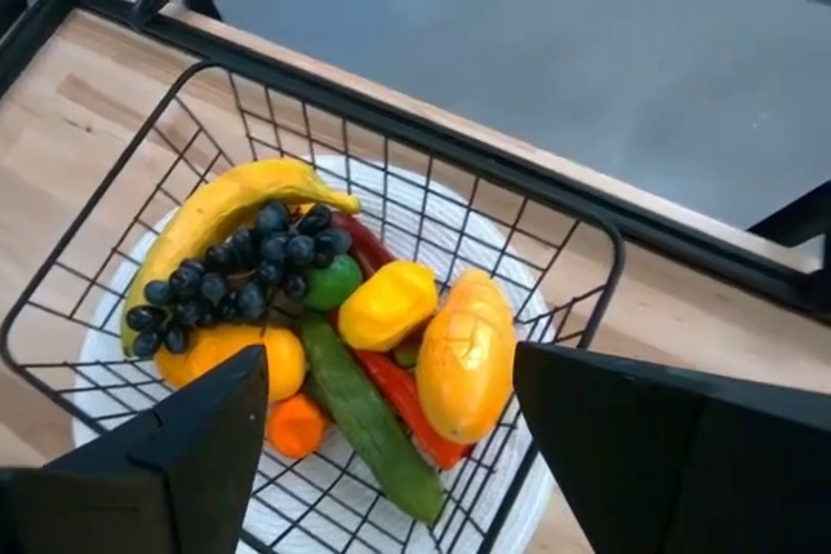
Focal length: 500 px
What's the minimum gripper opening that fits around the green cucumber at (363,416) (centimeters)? About 3.4 cm
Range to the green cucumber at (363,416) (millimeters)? About 325 mm
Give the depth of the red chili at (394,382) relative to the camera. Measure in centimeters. About 33.3 cm
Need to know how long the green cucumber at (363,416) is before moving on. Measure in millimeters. About 152 mm
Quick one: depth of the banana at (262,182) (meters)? About 0.338 m
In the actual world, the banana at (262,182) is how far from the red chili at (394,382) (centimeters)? About 16.1 cm
